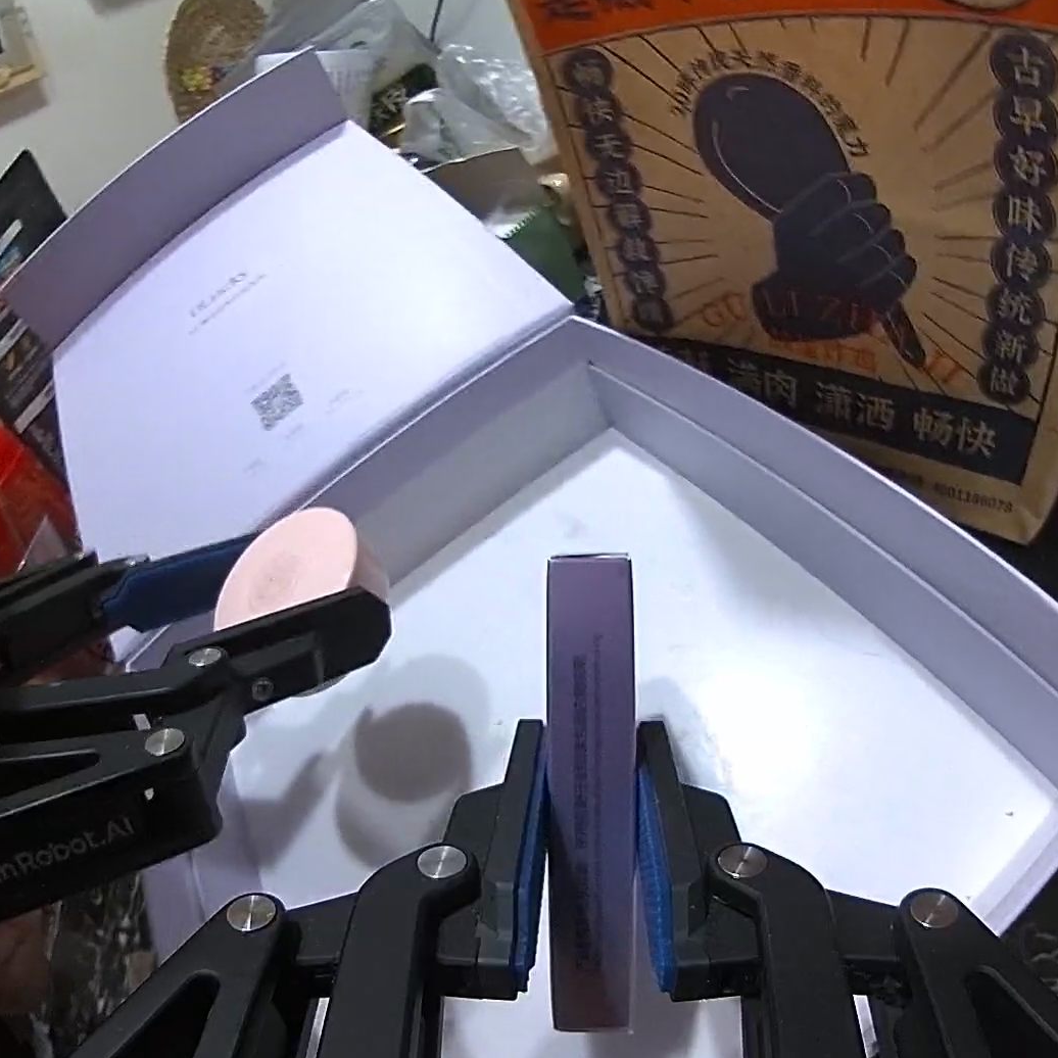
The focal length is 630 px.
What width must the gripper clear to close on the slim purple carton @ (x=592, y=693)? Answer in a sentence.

My estimate is 1.4 cm.

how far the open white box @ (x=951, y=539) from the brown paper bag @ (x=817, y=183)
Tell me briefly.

Roughly 9.2 cm in a straight line.

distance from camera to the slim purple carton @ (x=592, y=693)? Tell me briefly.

10.2 cm.

